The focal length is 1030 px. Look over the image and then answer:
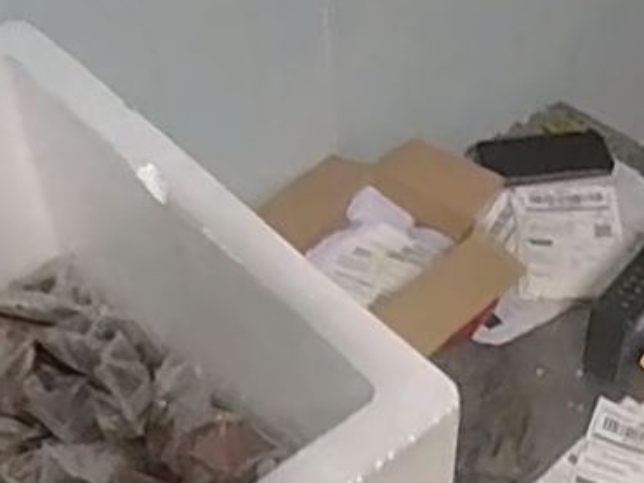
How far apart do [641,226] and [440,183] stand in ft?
0.689

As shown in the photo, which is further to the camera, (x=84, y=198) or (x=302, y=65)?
(x=302, y=65)

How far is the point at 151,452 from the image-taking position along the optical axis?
0.678m

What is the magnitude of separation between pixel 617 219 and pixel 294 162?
33.4cm

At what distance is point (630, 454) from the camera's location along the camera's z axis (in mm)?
855

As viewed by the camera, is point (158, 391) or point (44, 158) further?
point (44, 158)

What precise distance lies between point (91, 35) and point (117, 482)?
37.1 cm

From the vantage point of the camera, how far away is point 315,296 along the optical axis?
0.534m

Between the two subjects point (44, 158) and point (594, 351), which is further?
point (594, 351)

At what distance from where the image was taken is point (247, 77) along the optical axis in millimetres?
927

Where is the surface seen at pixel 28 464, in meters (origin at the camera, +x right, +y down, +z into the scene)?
(-0.196, 0.150, 0.698)

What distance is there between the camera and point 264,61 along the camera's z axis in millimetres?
929

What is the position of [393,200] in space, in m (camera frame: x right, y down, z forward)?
(0.072, -0.041, 1.045)

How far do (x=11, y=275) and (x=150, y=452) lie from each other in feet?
0.711

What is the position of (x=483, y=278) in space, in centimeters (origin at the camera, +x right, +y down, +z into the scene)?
(14.5, 3.4, 92.3)

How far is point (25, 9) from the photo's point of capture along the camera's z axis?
0.805 meters

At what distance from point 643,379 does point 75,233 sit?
0.497m

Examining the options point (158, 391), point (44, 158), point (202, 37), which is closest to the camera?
point (158, 391)

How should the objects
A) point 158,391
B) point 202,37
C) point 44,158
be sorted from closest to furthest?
point 158,391, point 44,158, point 202,37

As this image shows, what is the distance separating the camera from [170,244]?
0.647 meters

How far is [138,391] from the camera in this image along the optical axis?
0.698 metres

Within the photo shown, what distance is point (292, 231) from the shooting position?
1.023 m

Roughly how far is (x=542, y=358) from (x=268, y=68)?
360mm
